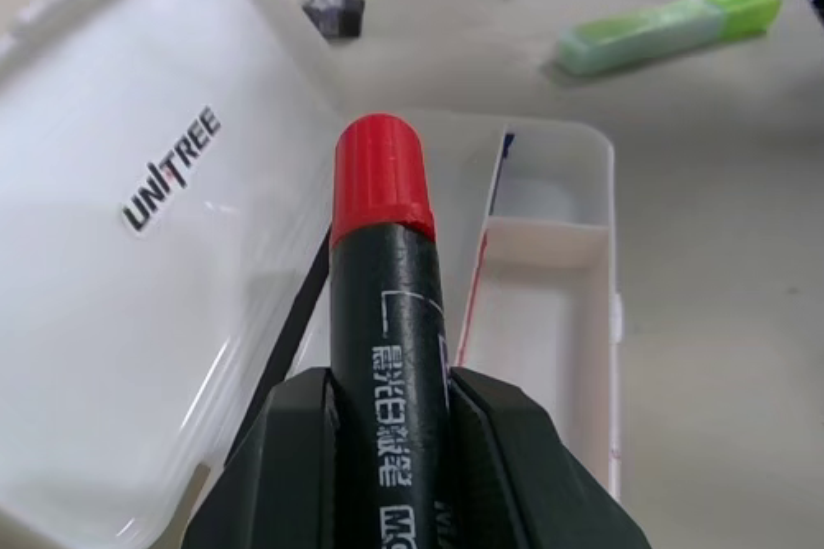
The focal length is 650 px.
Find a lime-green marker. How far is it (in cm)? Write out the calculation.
Position in the image: (734, 10)
Edges: (662, 5), (674, 51)
Span in pixels = √((674 - 662)² + (51 - 5)²) = 48 px
Real span ≈ 2.1 cm
Depth = focal length × real span / span in pixels = 650 × 2.1 / 48 = 28.4 cm
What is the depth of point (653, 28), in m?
0.28
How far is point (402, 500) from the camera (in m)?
0.07
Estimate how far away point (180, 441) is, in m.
0.15
